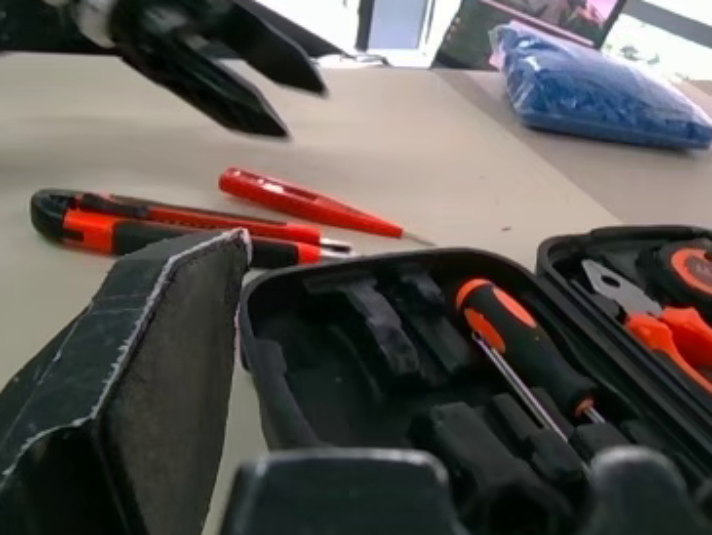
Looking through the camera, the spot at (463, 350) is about 31.3 cm away.
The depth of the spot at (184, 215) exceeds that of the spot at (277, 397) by 11.6 cm.
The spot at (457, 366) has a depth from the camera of 30.2 cm.
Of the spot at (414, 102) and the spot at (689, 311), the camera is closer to the spot at (689, 311).
